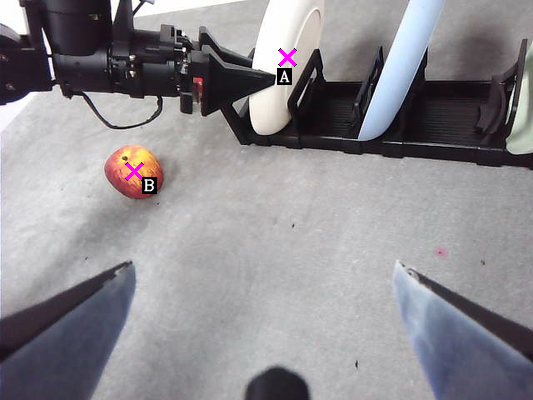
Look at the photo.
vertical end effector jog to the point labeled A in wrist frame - 6.8cm up
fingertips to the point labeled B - 42.3cm
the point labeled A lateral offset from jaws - 1.6cm to the right
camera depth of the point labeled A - 39.7cm
